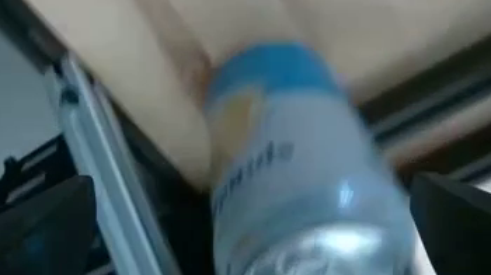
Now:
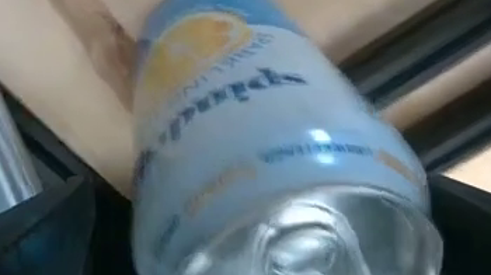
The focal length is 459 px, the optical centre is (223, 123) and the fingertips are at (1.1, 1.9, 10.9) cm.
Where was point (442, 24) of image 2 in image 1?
[471, 67]
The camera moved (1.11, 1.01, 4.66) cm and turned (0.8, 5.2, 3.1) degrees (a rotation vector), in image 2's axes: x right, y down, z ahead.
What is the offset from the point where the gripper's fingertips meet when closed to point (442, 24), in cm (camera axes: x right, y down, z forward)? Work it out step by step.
In image 1: (471, 67)
Lens distortion: small
With the camera's turn undone = (471, 67) rotated by (-0.8, -5.2, -3.1) degrees = (416, 64)
Parallax in y = 64 - 24 = 40 px
Pixels from centre = 64 - 123 = -59 px
Depth = (focal length · move down - pixels from centre · move ahead) / parallax = (459 · 1.01 - (-59) · 4.66) / 40 = (463.59 - (-274.94)) / 40 = 738.53 / 40 = 18.5 cm
Right of the camera = (x - centre x) · depth / focal length = (442 - 223) · 18.5 / 459 = 8.8 cm
Down from the camera = (y - centre y) · depth / focal length = (24 - 123) · 18.5 / 459 = -4.0 cm
From the fingertips = (right, down, depth) - fingertips = (8.8, -4.0, 18.5) - (1.1, 1.9, 10.9) = (7.7, -5.9, 7.6) cm
Between the fingers? no
